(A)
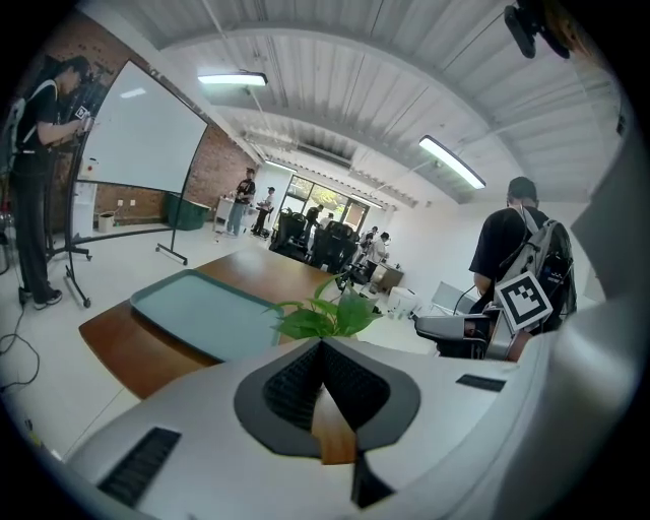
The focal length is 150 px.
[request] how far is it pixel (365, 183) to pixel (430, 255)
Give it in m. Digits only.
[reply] 2.66
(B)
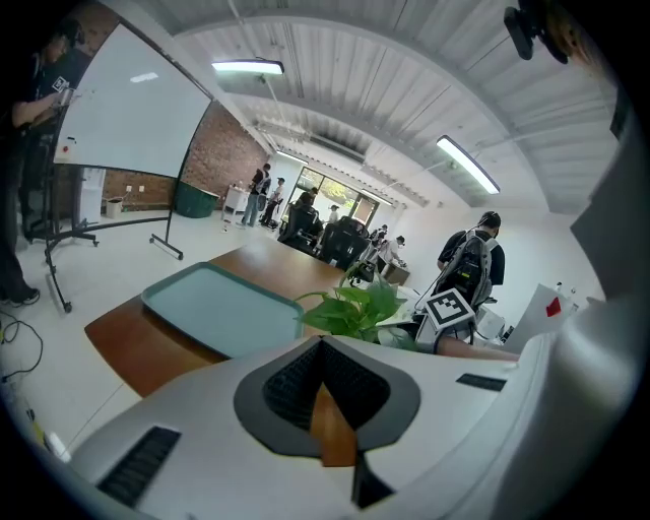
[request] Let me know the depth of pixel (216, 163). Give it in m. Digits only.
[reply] 2.94
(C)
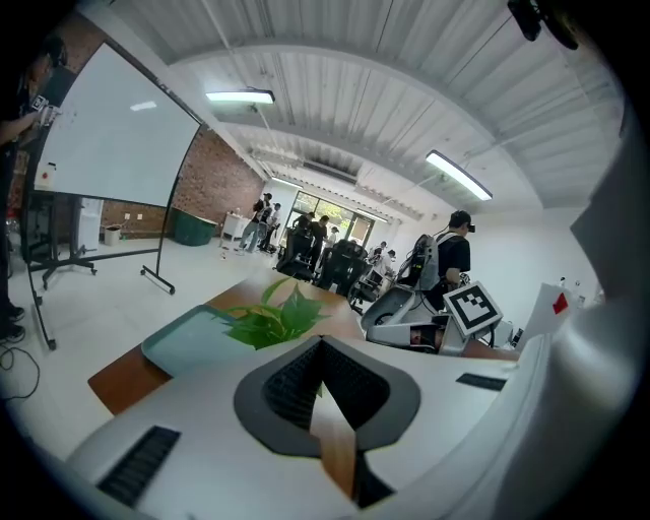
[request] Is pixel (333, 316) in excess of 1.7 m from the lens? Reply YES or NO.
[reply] NO
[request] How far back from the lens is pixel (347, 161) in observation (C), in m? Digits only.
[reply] 3.25
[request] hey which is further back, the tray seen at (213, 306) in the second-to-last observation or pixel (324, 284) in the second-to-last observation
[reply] pixel (324, 284) in the second-to-last observation
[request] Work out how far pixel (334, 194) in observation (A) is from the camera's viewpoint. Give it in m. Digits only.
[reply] 4.50
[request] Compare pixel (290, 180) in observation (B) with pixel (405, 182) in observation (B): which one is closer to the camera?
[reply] pixel (405, 182) in observation (B)
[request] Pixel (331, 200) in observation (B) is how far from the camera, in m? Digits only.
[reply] 4.57
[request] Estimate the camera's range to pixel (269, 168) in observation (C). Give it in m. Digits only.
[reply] 4.54
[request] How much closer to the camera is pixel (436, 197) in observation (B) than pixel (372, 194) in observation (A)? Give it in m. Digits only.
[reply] 0.97
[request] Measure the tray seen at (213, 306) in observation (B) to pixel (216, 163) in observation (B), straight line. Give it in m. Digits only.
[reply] 4.24
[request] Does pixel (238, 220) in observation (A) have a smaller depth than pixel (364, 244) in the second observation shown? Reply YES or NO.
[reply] NO
